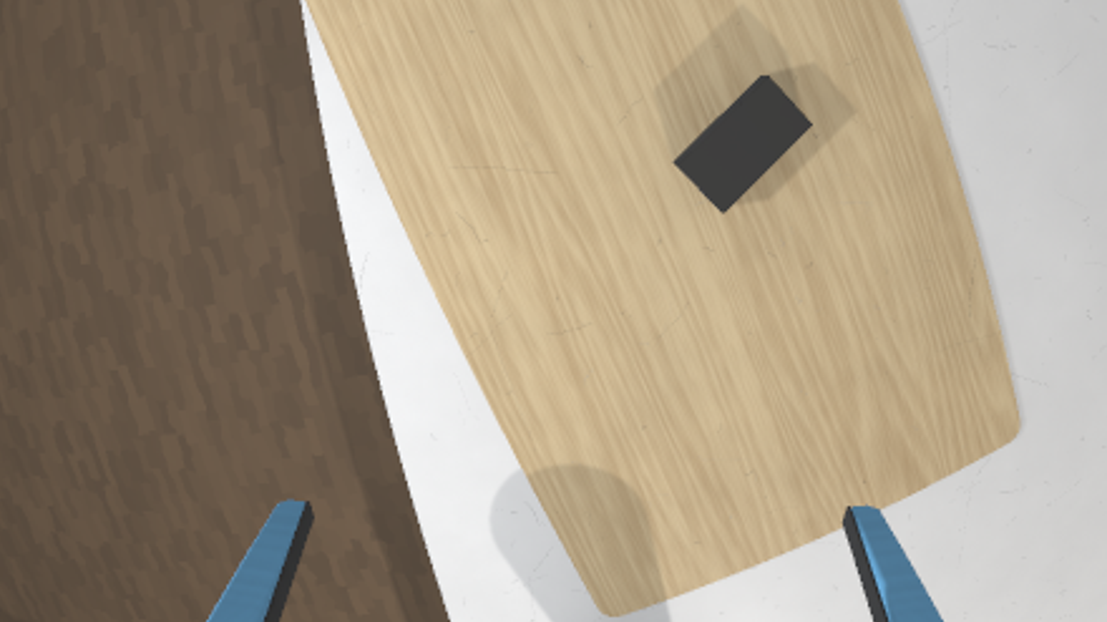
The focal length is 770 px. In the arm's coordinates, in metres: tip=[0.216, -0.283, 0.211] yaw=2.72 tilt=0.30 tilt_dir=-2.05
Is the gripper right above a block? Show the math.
Block: pixel (743, 142)
Spot straight below the gripper: (571, 225)
Error right in the picture: about 0.092 m
Error up in the picture: about 0.050 m
Picture right, in the arm's axes = (cos(yaw), sin(yaw)) = (cos(2.72), sin(2.72)) = (-0.912, 0.409)
Picture up, in the arm's axes = (-sin(yaw), cos(yaw)) = (-0.409, -0.912)
Move = error right * picture right + error up * picture up = 0.092 * (-0.912, 0.409) + 0.050 * (-0.409, -0.912) = (-0.104, -0.008) m
New position = tip + move = (0.216, -0.283) + (-0.104, -0.008) = (0.112, -0.291) m
Distance to move = sqrt((-0.104)^2 + (-0.008)^2) = 0.104 m
Lined up (within 0.02 m)? 0.104 >= 0.02, so no
